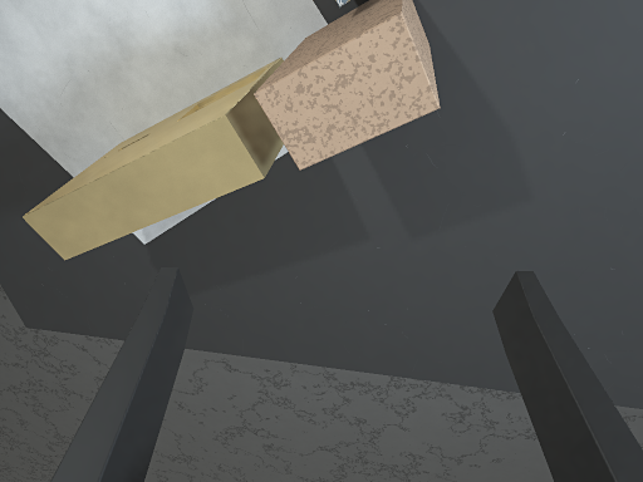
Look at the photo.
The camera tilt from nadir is 37°.
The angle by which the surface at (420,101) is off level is 0°.
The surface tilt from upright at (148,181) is 90°.
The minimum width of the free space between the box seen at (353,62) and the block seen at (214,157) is 29 mm.
